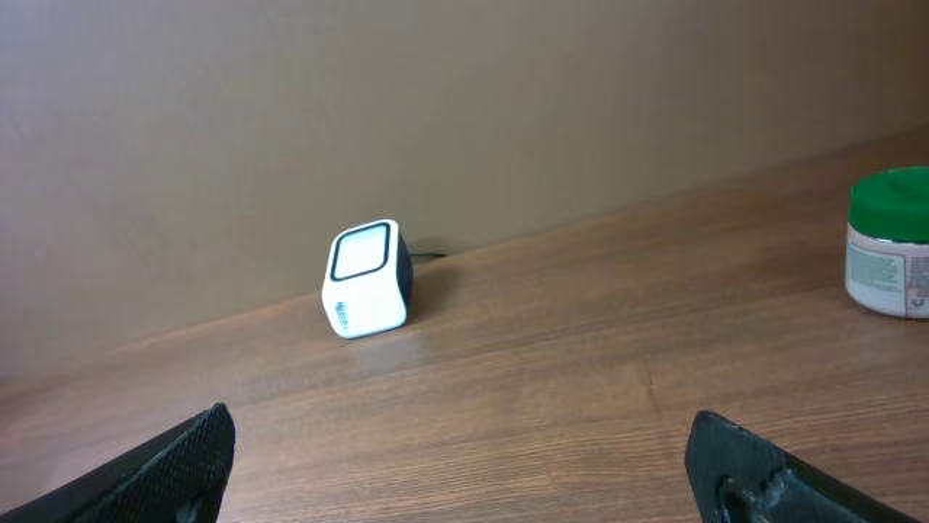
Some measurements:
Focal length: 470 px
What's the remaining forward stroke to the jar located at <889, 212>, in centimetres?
approx. 21 centimetres

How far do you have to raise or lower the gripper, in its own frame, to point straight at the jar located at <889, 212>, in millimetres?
down 23 millimetres

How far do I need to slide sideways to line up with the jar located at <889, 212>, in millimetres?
right 268 millimetres

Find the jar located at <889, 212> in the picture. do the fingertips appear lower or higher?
lower

